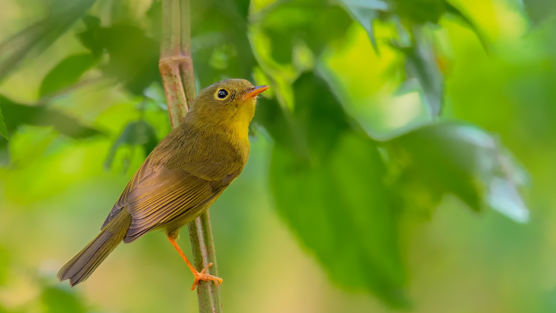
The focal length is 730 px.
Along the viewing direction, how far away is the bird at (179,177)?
11.9 inches.
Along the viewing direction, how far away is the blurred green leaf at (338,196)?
14.0 inches.
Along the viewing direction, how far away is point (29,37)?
11.4 inches.
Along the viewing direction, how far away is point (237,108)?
12.2 inches.
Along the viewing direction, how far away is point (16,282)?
16.3 inches.
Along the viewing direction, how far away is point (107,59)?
12.1 inches.
